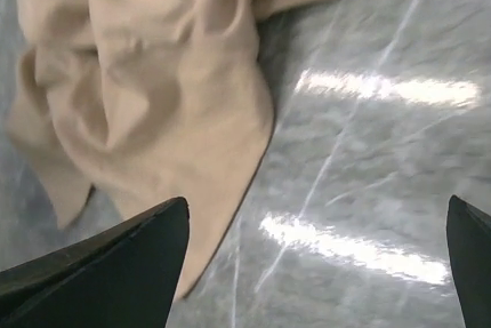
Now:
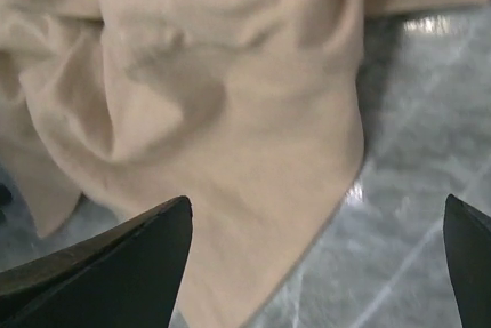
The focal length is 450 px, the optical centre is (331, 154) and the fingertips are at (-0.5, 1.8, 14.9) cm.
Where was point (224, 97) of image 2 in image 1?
[179, 91]
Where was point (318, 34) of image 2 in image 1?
[219, 24]
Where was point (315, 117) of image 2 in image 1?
[234, 90]
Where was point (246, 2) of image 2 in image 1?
[173, 8]
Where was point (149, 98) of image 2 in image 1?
[128, 97]
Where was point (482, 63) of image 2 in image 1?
[342, 38]
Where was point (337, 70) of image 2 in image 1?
[235, 47]
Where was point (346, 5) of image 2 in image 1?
[237, 5]
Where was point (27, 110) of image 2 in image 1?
[51, 119]
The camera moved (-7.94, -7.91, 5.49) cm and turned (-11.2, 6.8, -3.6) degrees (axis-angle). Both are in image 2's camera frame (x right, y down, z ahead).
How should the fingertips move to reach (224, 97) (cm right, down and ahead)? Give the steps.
Same point in image 1: (179, 91)
Lens distortion: small
Corrected for the turn = (179, 91) rotated by (11.2, -6.8, 3.6) degrees = (114, -21)
Parallax in y = -21 - 97 = -118 px
Pixels from centre = -21 - 154 = -175 px
Depth = (focal length × move down - pixels from centre × move ahead) / parallax = (450 × (-7.91) - (-175) × 5.49) / (-118) = (-3559.5 - (-960.75)) / (-118) = -2598.75 / (-118) = 22.0 cm
Right of the camera = (x - centre x) × depth / focal length = (224 - 331) × 22.0 / 450 = -5.2 cm
Down from the camera = (y - centre y) × depth / focal length = (97 - 154) × 22.0 / 450 = -2.8 cm
Offset = (right, down, depth) - fingertips = (-5.2, -2.8, 22.0) - (-0.5, 1.8, 14.9) = (-4.7, -4.6, 7.1) cm
Between the fingers? no
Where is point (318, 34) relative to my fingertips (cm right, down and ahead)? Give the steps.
Same point in image 1: (219, 24)
Lens distortion: small
Corrected for the turn = (219, 24) rotated by (11.2, -6.8, 3.6) degrees = (160, -96)
Parallax in x = 160 - 318 = -158 px
Pixels from centre = 160 - 331 = -171 px
Depth = (focal length × move right - pixels from centre × move ahead) / parallax = (450 × (-7.94) - (-171) × 5.49) / (-158) = (-3573 - (-938.79)) / (-158) = -2634.21 / (-158) = 16.7 cm
Right of the camera = (x - centre x) × depth / focal length = (318 - 331) × 16.7 / 450 = -0.5 cm
Down from the camera = (y - centre y) × depth / focal length = (34 - 154) × 16.7 / 450 = -4.5 cm
Offset = (right, down, depth) - fingertips = (-0.5, -4.5, 16.7) - (-0.5, 1.8, 14.9) = (0.0, -6.3, 1.8) cm
Between the fingers? no
